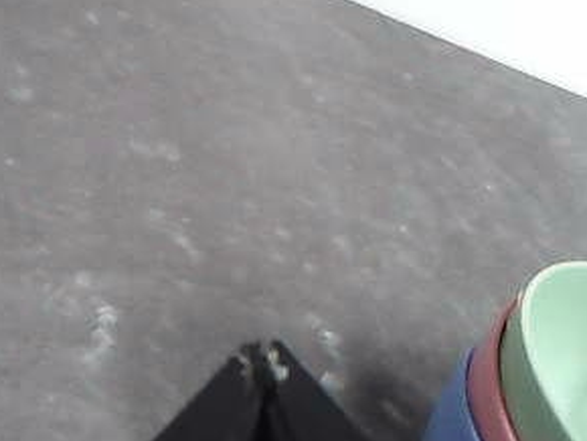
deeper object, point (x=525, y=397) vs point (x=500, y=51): point (x=500, y=51)
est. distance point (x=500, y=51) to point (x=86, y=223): 715mm
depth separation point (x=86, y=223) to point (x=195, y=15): 256mm
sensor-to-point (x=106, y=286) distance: 410mm
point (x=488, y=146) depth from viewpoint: 810mm
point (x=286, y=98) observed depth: 669mm
